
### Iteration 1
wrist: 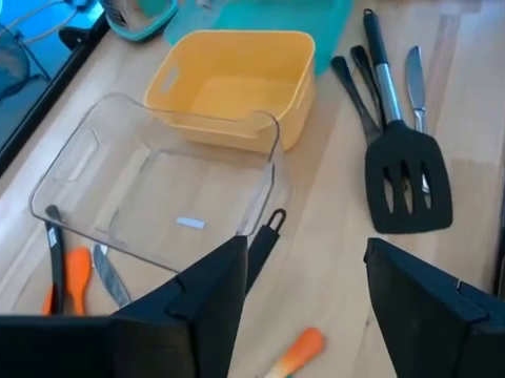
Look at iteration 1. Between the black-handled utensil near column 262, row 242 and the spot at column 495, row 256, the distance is 220 mm.

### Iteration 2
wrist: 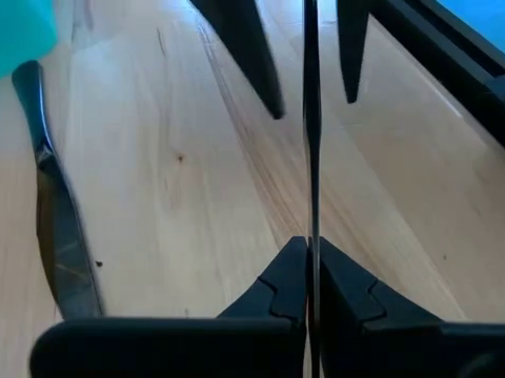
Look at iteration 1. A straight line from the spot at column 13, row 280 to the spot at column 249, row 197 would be 341 mm long.

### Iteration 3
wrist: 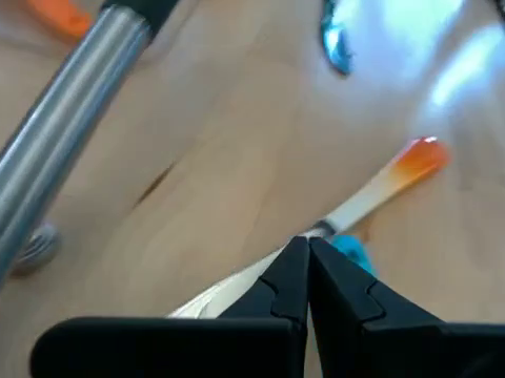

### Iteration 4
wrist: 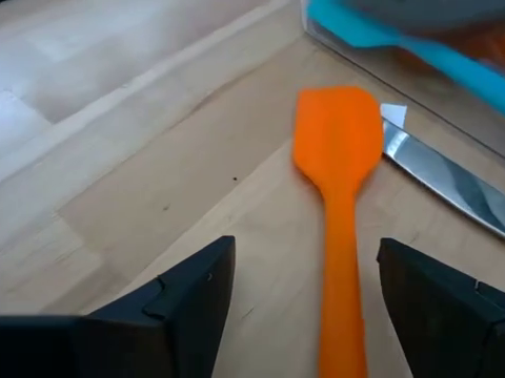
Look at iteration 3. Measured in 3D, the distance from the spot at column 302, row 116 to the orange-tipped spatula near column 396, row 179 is 61 mm.
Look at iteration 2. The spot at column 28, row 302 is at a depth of 151 mm.
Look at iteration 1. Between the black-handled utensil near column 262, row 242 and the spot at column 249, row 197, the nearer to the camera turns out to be the black-handled utensil near column 262, row 242.
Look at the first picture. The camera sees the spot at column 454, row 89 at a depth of 395 mm.
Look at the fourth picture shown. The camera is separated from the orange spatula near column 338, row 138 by 135 mm.
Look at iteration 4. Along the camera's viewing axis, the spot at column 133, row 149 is 144 mm out.
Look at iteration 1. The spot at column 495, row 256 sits 302 mm from the camera.
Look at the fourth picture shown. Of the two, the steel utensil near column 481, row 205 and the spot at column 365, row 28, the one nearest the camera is the steel utensil near column 481, row 205.
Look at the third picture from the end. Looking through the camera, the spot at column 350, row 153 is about 144 mm away.
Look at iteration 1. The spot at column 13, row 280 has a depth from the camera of 472 mm.
